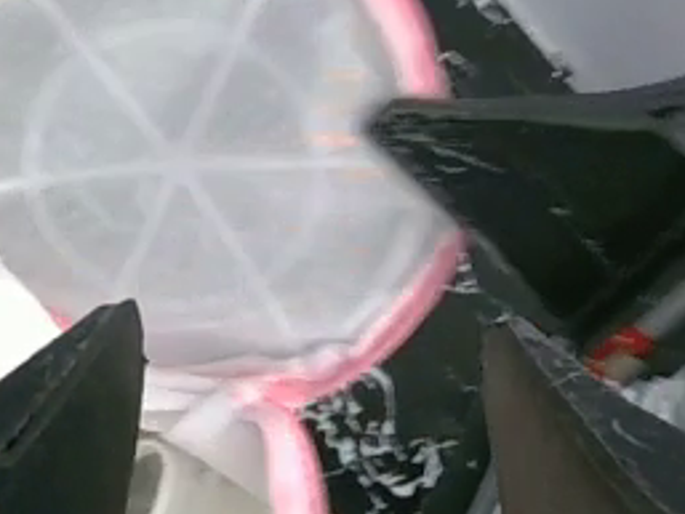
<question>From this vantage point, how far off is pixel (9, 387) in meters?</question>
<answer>About 0.110 metres.</answer>
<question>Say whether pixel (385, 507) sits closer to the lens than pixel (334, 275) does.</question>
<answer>No.</answer>
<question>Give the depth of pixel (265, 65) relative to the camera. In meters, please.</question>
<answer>About 0.289 metres.</answer>
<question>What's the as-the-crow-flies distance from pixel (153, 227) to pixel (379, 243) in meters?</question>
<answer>About 0.067 metres.</answer>
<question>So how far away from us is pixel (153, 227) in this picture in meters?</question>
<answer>About 0.308 metres.</answer>
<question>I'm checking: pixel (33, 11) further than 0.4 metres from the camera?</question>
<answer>No.</answer>
